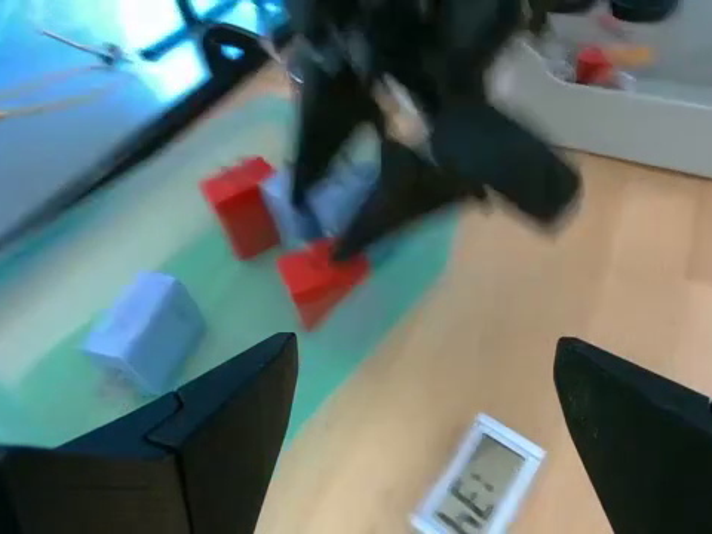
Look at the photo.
* **depth of the surface at (287, 499):** 23.4 cm
* **distance between the surface at (524, 404) and the surface at (527, 180):** 14.0 cm
* **nearer to lens (the surface at (625, 149) / the surface at (524, 404)):** the surface at (524, 404)
* **the surface at (490, 470) distance from lens:** 21.8 cm
